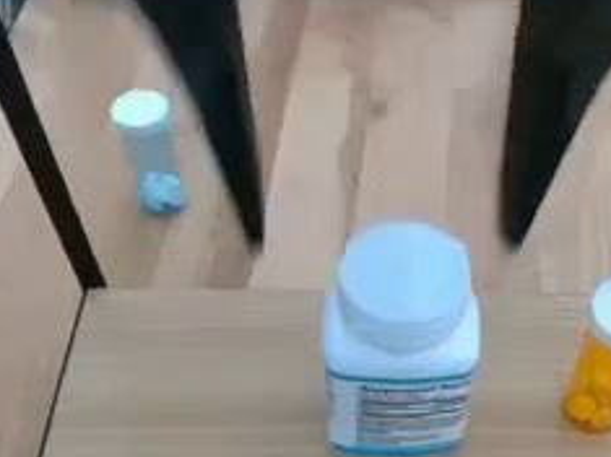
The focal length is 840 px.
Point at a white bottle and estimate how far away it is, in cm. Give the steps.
Location: (401, 307)
Endpoints: (323, 340), (479, 340)
Size in the image = 479 - 323 = 156 px
Physical size ≈ 4.8 cm
Depth = focal length · physical size / size in the image = 840 · 4.8 / 156 = 25.8 cm
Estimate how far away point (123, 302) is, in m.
0.341
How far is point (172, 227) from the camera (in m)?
0.430
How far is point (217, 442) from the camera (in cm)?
30.6
